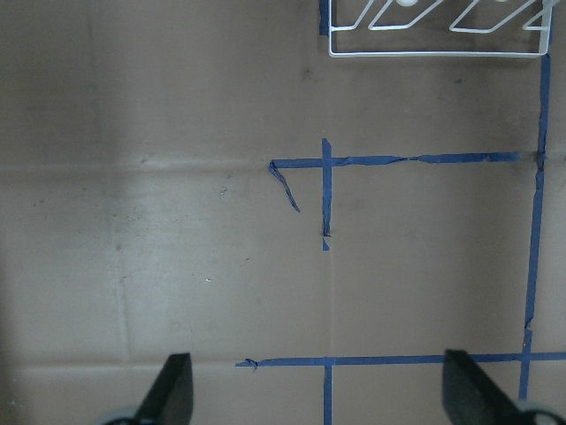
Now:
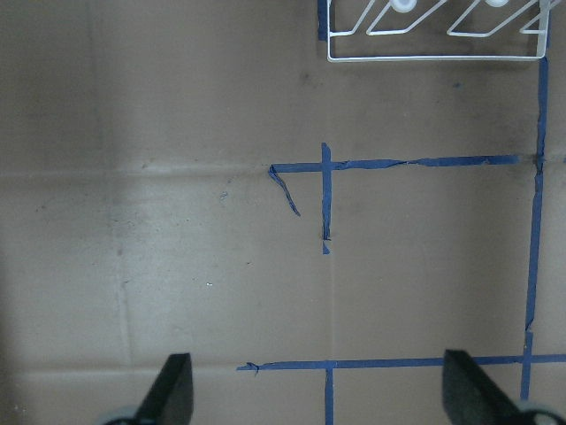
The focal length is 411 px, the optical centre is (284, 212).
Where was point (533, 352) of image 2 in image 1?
[532, 350]
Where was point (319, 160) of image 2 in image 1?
[320, 156]
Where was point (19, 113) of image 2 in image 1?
[17, 106]
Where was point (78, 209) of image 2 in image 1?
[76, 203]
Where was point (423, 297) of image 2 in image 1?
[422, 294]
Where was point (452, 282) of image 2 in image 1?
[452, 280]
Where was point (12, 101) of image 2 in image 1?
[11, 94]
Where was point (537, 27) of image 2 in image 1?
[540, 23]
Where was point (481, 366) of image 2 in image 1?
[481, 364]
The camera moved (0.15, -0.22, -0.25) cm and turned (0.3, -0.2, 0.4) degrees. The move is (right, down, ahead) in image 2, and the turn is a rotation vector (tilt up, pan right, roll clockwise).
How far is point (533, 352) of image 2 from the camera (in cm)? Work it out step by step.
Match in image 1: (532, 350)
Lens distortion: small
Corrected for the turn = (532, 350) rotated by (-0.3, 0.2, -0.4) degrees = (535, 351)
Disparity in x = 535 - 533 = 2 px, too small to triangulate
Depth by eye: about 49.5 cm
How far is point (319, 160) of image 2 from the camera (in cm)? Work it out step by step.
Match in image 1: (320, 156)
Lens distortion: small
Corrected for the turn = (320, 156) rotated by (-0.3, 0.2, -0.4) degrees = (321, 158)
Disparity in x = 321 - 319 = 2 px, too small to triangulate
Depth by eye: about 46.4 cm
